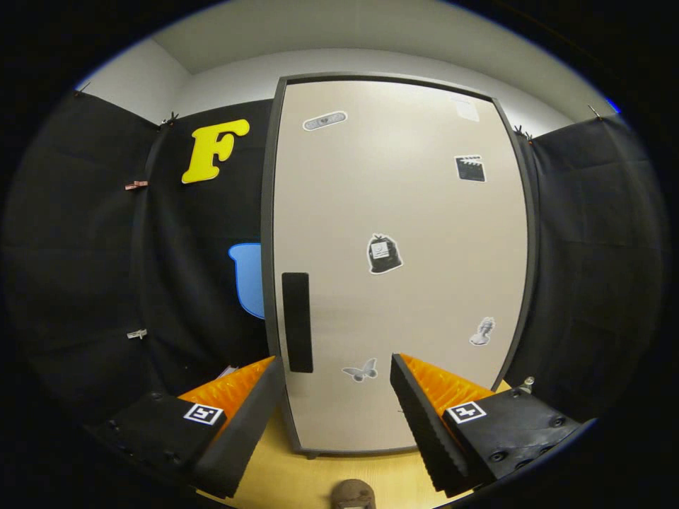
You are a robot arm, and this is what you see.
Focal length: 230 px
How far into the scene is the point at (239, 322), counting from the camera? 73.5 centimetres
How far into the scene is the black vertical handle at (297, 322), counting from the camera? 26.2 centimetres
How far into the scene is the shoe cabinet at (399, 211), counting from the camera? 25.3 centimetres
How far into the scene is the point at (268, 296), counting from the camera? 26.1 centimetres
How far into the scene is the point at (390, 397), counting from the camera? 26.7 centimetres
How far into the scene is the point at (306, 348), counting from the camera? 26.4 centimetres
